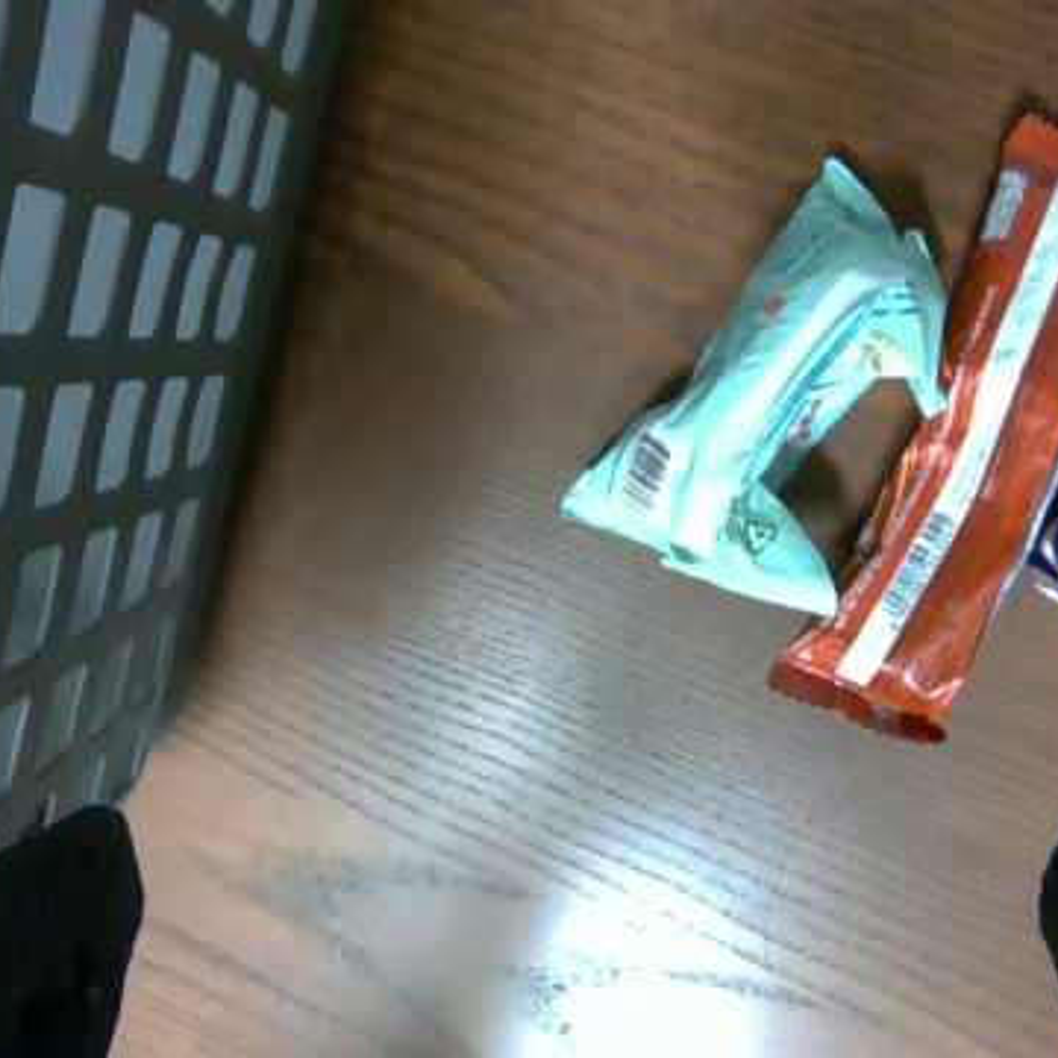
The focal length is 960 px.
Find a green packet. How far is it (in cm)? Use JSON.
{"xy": [833, 321], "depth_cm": 23.9}
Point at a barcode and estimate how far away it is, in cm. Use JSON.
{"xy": [938, 527], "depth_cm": 26.0}
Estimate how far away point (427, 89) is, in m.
0.292
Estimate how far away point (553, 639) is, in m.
0.311
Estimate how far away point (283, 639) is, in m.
0.326
